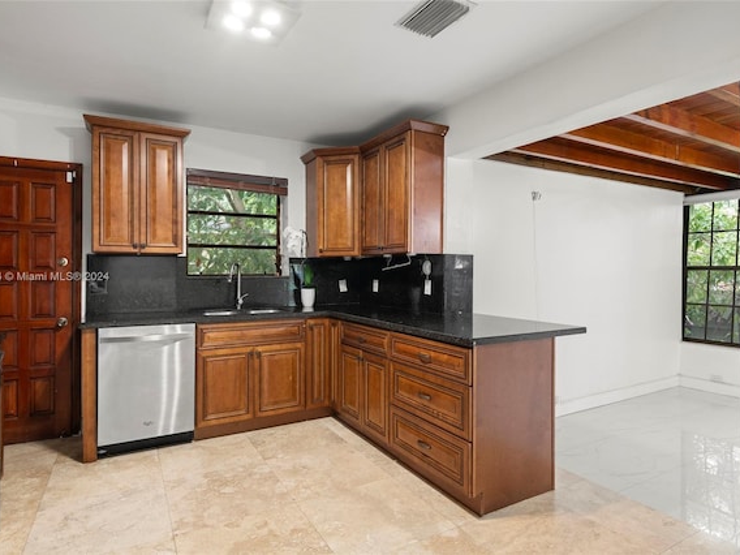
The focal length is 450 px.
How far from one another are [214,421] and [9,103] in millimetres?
2812

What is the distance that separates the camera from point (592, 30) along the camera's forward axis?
7.78 feet

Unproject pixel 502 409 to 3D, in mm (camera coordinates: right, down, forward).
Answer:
(718, 719, 2463)

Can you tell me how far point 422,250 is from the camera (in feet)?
11.5

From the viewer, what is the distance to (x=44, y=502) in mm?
2429

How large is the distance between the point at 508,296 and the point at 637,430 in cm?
156

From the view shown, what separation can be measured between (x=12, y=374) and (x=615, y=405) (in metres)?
5.47

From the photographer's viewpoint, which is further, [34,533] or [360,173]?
[360,173]

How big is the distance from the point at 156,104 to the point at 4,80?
3.07 feet

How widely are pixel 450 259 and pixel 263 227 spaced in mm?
1798

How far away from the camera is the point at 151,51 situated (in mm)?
2597

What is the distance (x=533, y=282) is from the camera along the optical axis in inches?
171

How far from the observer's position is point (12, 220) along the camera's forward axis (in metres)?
3.26

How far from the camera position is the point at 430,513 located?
7.79 feet

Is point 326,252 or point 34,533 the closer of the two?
point 34,533

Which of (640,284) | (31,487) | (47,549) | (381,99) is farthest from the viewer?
(640,284)

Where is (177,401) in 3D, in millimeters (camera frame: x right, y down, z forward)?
(-1392, 900, 3218)

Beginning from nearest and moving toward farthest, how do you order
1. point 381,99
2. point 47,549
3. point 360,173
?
point 47,549
point 381,99
point 360,173

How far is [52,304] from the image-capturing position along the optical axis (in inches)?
134

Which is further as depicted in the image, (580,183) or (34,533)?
(580,183)

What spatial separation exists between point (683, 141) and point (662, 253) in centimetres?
202

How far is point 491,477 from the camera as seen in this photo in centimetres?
241

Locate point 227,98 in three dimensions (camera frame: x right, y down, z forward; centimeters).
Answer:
(-106, -132, 329)
